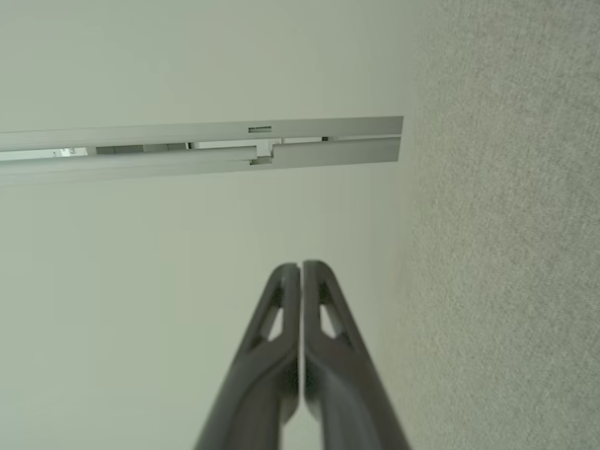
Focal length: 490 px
Q: From the camera, how far is the point at column 85, row 142?
A: 42 in
B: 29 in
C: 20 in
D: 60 in
A: B
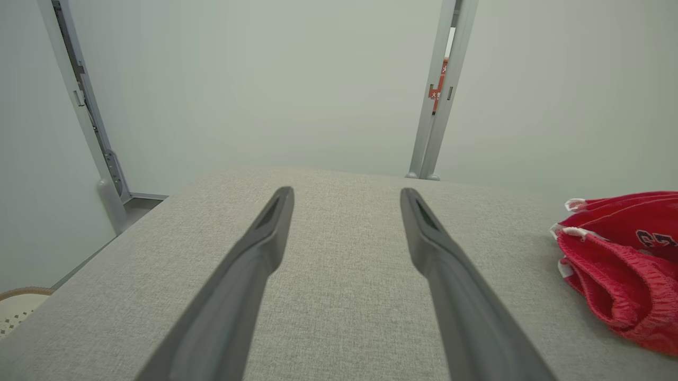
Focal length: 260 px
Q: From the camera, how far is the point at column 579, row 228?
A: 10 in
B: 20 in
A: A
